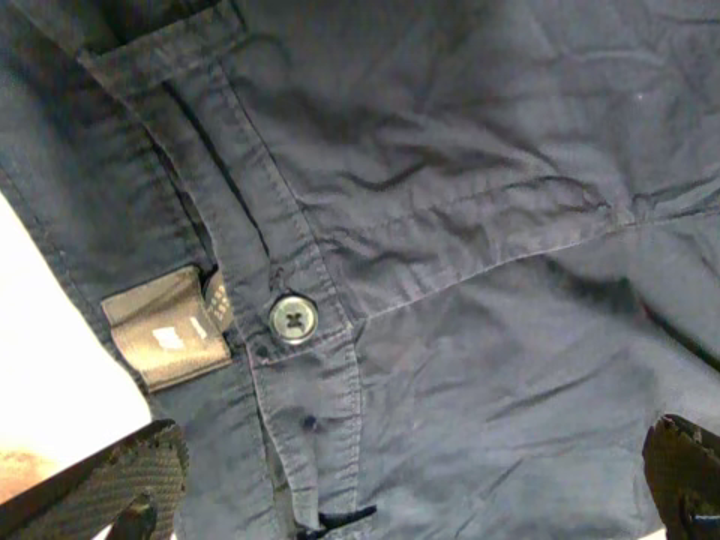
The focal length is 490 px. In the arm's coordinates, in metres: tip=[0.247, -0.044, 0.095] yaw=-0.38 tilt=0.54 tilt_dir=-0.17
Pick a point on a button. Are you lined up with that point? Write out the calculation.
Button: pixel (291, 312)
Going straight down, the gripper lands at: (268, 275)
Error right in the image ~ 0.006 m
Error up in the image ~ -0.016 m
Image right, in the arm's axes = (cos(yaw), sin(yaw)) = (cos(-0.38), sin(-0.38)) = (0.929, -0.371)
Image up, in the arm's axes = (-sin(yaw), cos(yaw)) = (0.371, 0.929)
Move = error right * image right + error up * image up = 0.006 * (0.929, -0.371) + (-0.016) * (0.371, 0.929) = (0.000, -0.017) m
New position = tip + move = (0.247, -0.044) + (0.000, -0.017) = (0.247, -0.061) m
Length of the move = sqrt(0.000**2 + (-0.017)**2) = 0.017 m
Lined up (within 0.02 m)? 0.017 < 0.02, so yes
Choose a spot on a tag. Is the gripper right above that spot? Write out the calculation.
Tag: pixel (165, 332)
Going straight down, the gripper lands at: (268, 275)
Error right in the image ~ -0.038 m
Error up in the image ~ -0.015 m
Image right, in the arm's axes = (cos(yaw), sin(yaw)) = (cos(-0.38), sin(-0.38)) = (0.929, -0.371)
Image up, in the arm's axes = (-sin(yaw), cos(yaw)) = (0.371, 0.929)
Move = error right * image right + error up * image up = -0.038 * (0.929, -0.371) + (-0.015) * (0.371, 0.929) = (-0.041, 0.000) m
New position = tip + move = (0.247, -0.044) + (-0.041, 0.000) = (0.206, -0.044) m
Length of the move = sqrt((-0.041)**2 + 0.000**2) = 0.041 m
Lined up (within 0.02 m)? 0.041 >= 0.02, so no
